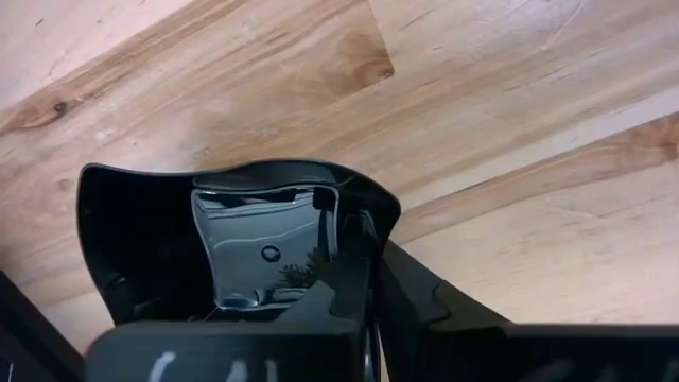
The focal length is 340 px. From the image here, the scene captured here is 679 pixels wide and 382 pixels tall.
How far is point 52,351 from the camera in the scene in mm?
150

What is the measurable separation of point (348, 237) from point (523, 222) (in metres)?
0.065

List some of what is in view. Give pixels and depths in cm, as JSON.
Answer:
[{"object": "glossy black mini plate", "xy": [213, 244], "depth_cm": 12.5}]

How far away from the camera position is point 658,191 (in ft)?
0.384

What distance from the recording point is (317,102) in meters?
0.110

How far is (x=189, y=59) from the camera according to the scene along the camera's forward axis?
106 millimetres

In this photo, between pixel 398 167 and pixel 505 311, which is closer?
pixel 398 167

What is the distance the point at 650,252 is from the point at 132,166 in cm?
19.2

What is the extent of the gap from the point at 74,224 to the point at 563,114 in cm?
18.0

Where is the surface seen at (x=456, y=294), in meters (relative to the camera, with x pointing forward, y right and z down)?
(0.069, 0.023, 0.020)

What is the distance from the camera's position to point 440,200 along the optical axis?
122mm

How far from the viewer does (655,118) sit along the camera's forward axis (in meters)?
0.108

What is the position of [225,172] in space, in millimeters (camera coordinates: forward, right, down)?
(117, -40, -7)

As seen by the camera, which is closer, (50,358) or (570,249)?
(570,249)

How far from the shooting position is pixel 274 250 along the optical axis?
0.122 meters

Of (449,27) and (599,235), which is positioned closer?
(449,27)

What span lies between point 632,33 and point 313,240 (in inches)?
4.52

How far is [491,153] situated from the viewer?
114 millimetres
